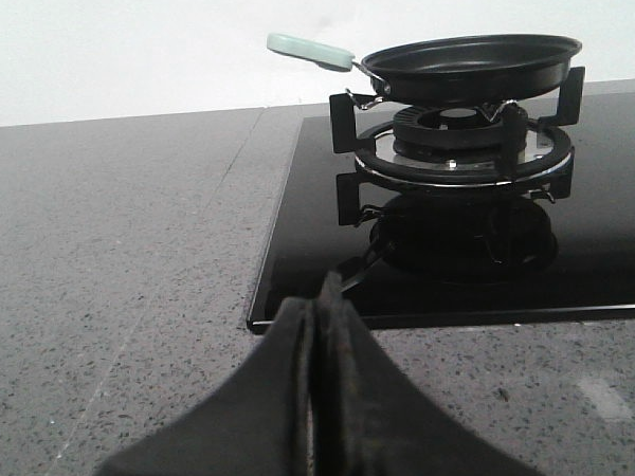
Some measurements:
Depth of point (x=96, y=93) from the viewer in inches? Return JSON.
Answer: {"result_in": 28.4}
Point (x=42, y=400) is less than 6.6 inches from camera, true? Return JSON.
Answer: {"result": false}
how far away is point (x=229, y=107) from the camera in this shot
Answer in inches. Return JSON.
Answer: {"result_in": 28.6}
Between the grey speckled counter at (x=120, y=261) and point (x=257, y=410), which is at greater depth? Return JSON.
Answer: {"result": "grey speckled counter at (x=120, y=261)"}
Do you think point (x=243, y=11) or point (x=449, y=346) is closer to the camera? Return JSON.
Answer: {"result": "point (x=449, y=346)"}
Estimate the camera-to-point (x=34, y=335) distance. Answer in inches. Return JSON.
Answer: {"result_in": 10.7}
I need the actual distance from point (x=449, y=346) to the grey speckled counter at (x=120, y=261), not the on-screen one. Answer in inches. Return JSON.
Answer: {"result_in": 8.5}
